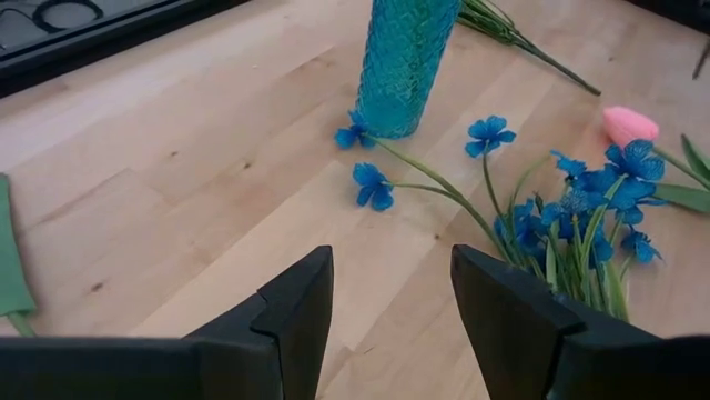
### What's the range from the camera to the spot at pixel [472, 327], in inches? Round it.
4 in.

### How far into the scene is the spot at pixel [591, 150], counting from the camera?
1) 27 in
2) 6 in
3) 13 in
3

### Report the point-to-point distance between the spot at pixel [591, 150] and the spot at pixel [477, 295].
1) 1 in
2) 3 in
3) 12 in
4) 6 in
3

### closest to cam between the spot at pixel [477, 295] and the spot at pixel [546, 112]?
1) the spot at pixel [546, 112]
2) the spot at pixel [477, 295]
2

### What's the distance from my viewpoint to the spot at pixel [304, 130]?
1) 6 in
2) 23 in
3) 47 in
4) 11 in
4

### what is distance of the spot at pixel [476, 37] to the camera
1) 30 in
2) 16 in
2

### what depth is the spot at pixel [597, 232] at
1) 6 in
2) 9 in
2

